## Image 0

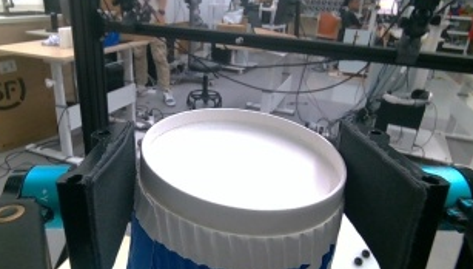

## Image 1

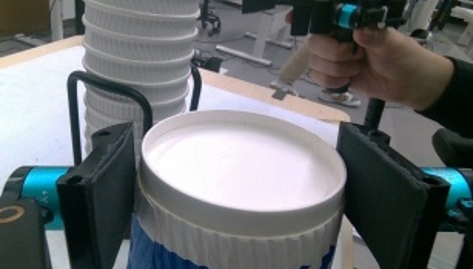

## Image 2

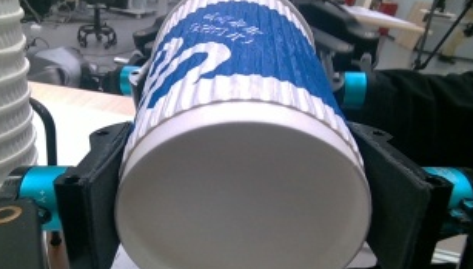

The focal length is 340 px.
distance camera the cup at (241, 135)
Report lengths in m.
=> The distance from the camera to the cup at (241, 135) is 0.07 m.
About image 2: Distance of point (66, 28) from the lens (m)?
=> Along the camera's viewing axis, point (66, 28) is 3.17 m out.
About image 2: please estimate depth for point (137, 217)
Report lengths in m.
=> Point (137, 217) lies at roughly 0.08 m from the camera.
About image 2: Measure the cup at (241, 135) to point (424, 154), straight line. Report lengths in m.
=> In the real scene, the cup at (241, 135) and point (424, 154) are separated by 0.33 m, point to point.
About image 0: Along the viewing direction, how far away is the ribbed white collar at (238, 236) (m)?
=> The camera sees the ribbed white collar at (238, 236) at a depth of 0.08 m.
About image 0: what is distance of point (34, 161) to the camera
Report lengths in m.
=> Point (34, 161) lies at roughly 2.12 m from the camera.
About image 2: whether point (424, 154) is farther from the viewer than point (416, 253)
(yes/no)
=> yes
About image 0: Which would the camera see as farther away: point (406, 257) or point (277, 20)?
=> In terms of distance to the camera, between point (406, 257) and point (277, 20) the larger belongs to point (277, 20).
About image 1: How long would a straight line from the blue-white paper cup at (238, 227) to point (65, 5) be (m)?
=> From the blue-white paper cup at (238, 227) to point (65, 5) it is 2.40 m.
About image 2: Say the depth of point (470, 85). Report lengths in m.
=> The distance between the lens and point (470, 85) is 0.35 m.
